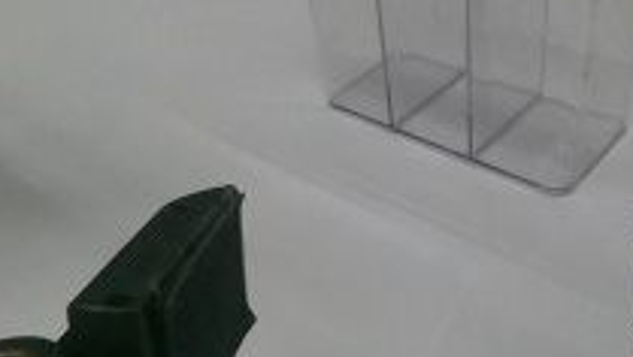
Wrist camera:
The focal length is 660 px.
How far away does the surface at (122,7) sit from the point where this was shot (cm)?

44.0cm

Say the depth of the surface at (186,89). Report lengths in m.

0.349m

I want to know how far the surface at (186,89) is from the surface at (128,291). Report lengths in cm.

28.7cm

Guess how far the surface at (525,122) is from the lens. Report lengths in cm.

23.3cm

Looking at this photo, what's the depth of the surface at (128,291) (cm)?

7.2cm

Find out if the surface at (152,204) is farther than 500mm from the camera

No

